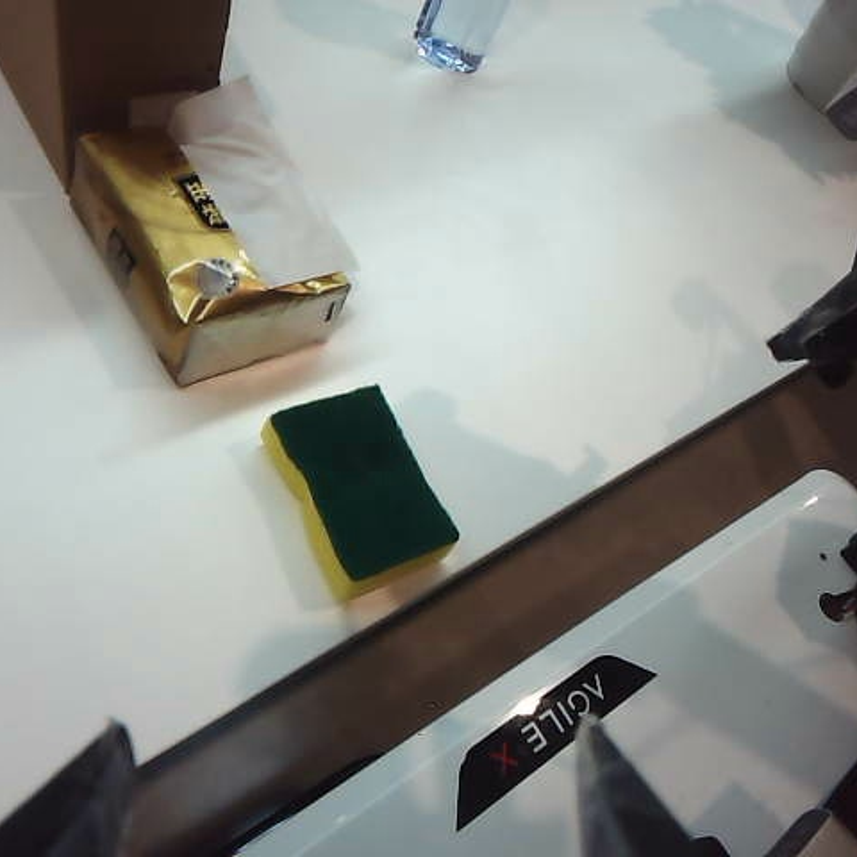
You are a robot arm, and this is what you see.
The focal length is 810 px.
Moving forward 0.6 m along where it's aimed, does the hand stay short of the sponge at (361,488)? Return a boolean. False
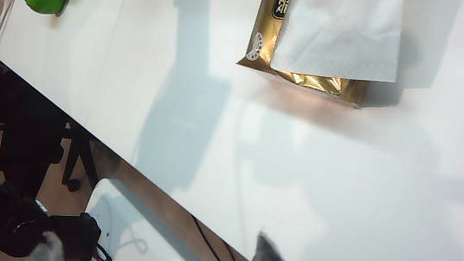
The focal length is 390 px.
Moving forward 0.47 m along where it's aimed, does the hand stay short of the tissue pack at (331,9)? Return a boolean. False
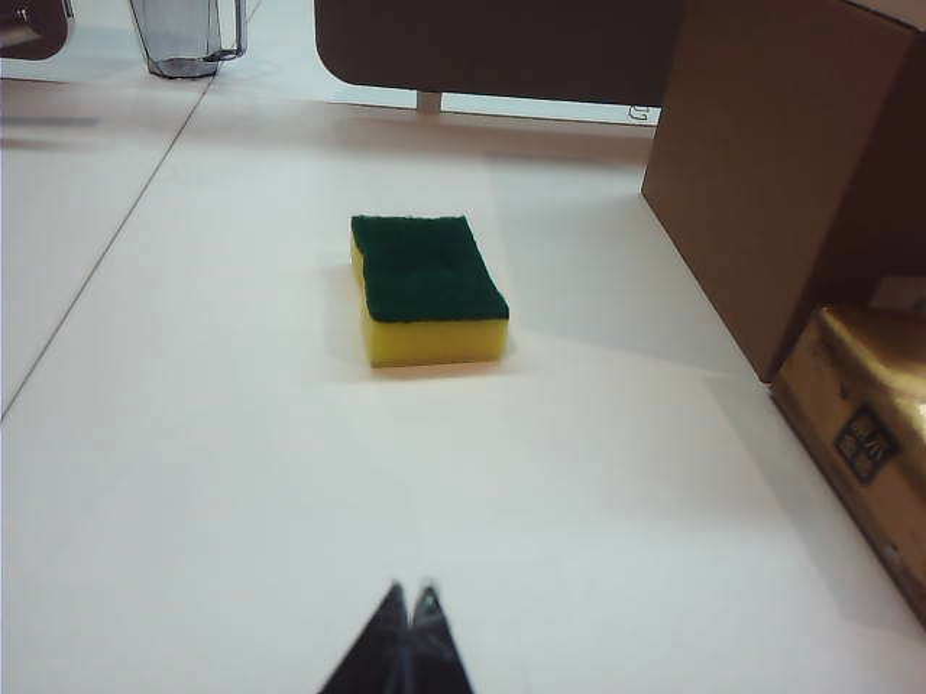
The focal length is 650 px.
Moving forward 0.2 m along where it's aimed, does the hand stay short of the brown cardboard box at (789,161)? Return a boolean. True
